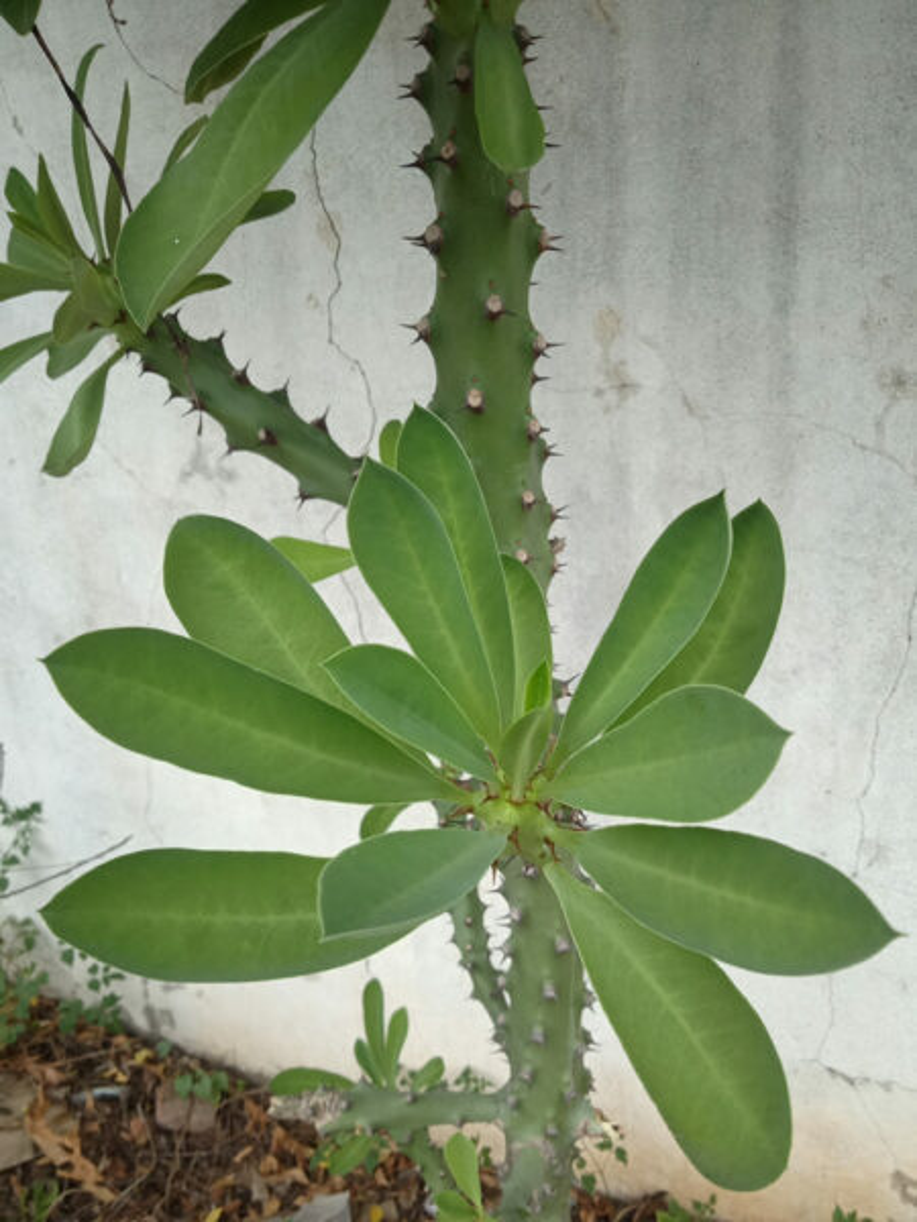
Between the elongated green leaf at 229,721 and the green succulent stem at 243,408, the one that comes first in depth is the elongated green leaf.
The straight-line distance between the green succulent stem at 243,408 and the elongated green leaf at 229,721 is 157 mm.
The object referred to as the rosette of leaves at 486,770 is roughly 247 mm long.
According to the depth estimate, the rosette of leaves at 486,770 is 521 mm from the camera.
